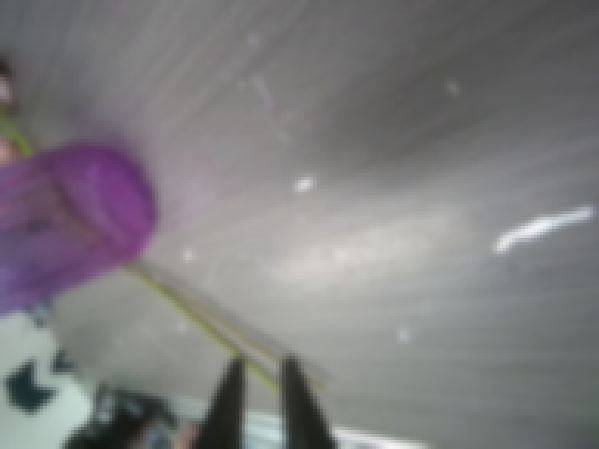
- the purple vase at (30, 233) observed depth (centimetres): 14.9
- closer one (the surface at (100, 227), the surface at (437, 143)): surface at (437, 143)
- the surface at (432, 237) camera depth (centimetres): 14.7
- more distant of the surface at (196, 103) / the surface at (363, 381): surface at (363, 381)
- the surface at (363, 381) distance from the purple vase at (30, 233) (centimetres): 26.6
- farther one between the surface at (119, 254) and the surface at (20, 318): surface at (20, 318)
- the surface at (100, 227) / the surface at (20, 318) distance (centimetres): 64.2
